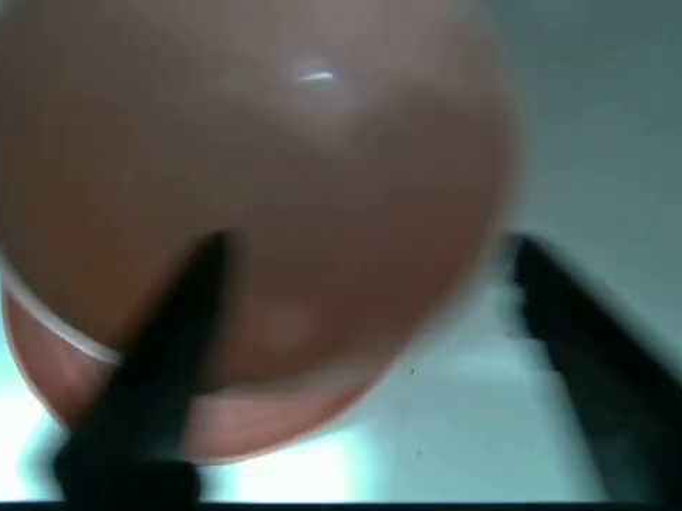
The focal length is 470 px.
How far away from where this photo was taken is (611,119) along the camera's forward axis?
17.1cm

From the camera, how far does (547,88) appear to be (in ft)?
0.590

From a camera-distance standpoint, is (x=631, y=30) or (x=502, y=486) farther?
(x=631, y=30)

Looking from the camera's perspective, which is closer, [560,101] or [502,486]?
[502,486]

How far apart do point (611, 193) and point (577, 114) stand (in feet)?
0.108

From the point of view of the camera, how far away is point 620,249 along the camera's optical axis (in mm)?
169

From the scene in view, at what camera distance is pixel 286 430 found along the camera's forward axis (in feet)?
0.468

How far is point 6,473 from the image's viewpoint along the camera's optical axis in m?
0.152

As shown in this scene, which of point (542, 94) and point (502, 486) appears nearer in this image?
point (502, 486)

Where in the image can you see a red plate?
(245,418)

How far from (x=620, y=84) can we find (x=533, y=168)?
1.95 inches

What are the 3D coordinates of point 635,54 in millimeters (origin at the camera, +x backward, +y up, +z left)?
(-180, 79, -116)

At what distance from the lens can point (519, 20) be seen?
0.195 metres

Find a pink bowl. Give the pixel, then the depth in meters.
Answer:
(245, 185), 0.183 meters

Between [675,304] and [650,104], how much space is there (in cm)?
7.6

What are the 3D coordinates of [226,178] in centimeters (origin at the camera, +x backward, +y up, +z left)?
(-18.5, 3.1, 4.6)

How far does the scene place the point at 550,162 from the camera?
0.554 feet

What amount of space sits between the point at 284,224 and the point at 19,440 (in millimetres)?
118

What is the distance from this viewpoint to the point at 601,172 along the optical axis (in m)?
0.167
